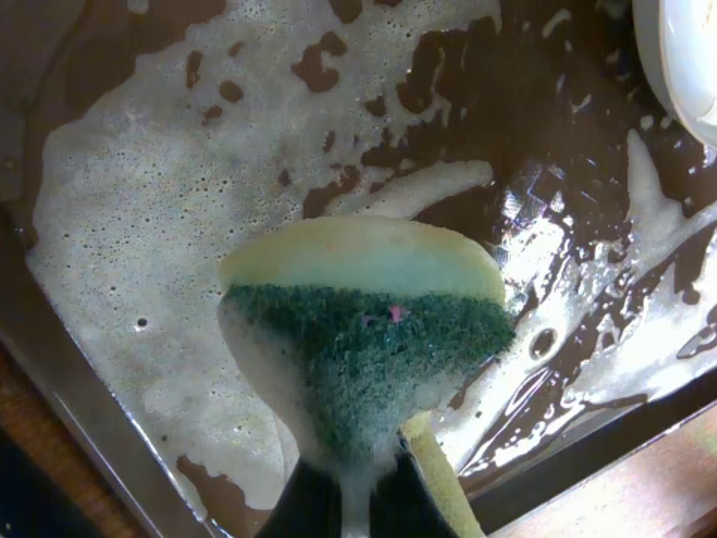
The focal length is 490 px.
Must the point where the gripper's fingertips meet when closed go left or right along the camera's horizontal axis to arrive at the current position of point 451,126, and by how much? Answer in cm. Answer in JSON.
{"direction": "right", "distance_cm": 3.4}

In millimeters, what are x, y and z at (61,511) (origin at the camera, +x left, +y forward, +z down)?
(107, 173, 88)

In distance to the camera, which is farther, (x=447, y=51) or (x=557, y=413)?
(x=557, y=413)

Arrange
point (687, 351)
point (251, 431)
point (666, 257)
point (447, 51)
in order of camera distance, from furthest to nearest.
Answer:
1. point (687, 351)
2. point (666, 257)
3. point (251, 431)
4. point (447, 51)

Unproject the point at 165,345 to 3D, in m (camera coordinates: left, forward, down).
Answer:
(0.066, 0.165, 0.026)

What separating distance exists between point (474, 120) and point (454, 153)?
13 mm

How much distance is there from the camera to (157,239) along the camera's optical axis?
151mm

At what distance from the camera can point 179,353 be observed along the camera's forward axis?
6.62 inches

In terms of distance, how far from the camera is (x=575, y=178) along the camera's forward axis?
202 millimetres

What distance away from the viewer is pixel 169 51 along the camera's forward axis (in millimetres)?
134

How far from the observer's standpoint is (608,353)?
0.837 feet

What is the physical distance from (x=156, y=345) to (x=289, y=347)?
0.10 metres

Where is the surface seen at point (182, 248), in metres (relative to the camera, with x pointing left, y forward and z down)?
(0.056, 0.155, -0.006)

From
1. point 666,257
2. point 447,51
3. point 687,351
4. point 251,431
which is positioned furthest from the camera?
point 687,351

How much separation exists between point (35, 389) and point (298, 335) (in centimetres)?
12.4

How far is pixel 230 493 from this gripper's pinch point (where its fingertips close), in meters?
0.13

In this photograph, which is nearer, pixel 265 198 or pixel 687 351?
pixel 265 198

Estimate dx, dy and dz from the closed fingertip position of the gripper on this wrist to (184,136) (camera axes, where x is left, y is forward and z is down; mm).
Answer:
(51, 48, -73)

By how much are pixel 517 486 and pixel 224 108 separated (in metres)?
0.24

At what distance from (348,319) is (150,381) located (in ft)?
0.38

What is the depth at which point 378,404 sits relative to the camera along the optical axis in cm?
8.0

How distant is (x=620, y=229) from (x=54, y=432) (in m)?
0.24

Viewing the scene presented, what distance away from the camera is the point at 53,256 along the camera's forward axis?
0.14 metres

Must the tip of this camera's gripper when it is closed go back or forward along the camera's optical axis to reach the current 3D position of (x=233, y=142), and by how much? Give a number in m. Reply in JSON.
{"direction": "forward", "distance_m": 0.053}

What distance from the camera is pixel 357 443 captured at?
3.07 inches

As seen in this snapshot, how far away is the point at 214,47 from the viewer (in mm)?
137

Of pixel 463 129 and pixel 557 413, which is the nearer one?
pixel 463 129
